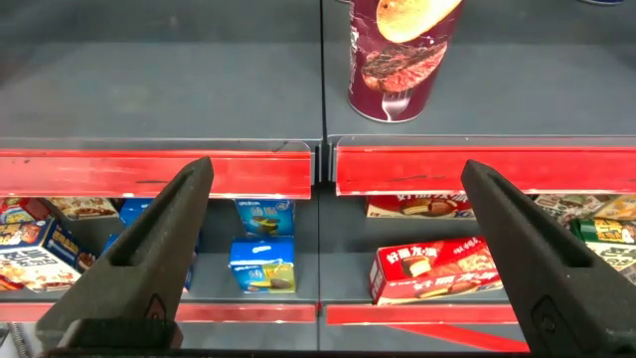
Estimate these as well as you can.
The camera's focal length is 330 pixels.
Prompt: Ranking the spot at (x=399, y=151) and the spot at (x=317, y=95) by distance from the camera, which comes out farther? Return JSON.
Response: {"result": "spot at (x=317, y=95)"}

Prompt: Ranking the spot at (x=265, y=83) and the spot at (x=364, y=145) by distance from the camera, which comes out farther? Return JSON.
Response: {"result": "spot at (x=265, y=83)"}

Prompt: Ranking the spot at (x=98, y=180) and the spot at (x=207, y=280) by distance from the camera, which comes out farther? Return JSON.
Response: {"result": "spot at (x=207, y=280)"}

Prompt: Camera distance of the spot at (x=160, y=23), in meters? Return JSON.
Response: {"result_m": 0.353}

